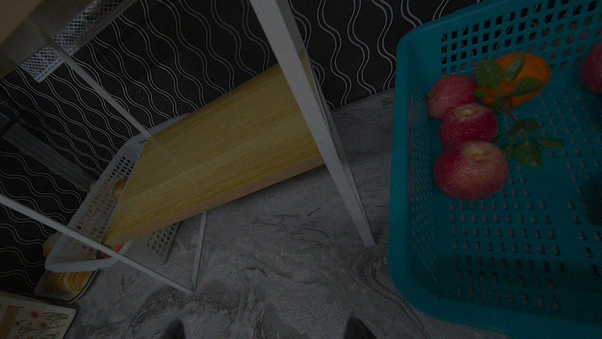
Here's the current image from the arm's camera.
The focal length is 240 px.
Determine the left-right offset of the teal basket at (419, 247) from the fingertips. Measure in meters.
Right: 0.139 m
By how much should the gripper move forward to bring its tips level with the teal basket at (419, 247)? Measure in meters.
~0.109 m
